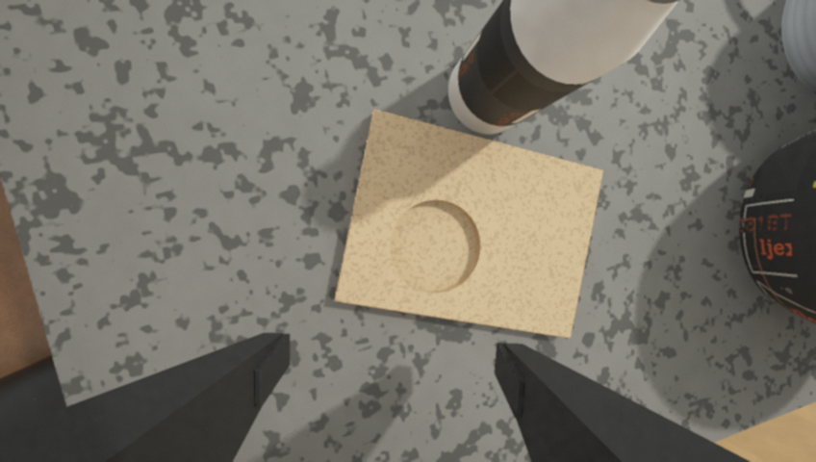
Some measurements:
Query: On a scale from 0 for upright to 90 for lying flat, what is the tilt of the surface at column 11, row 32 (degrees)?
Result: 90 deg
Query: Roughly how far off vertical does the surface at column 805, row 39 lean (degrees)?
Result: 0 deg
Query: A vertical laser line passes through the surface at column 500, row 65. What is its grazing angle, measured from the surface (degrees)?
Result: 0 deg
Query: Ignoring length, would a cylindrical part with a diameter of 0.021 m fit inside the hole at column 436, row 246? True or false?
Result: true
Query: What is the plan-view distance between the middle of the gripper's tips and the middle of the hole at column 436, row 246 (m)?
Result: 0.047 m
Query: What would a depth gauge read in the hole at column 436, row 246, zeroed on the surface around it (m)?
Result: 0.006 m
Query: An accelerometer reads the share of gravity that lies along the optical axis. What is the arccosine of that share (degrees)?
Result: 11 deg
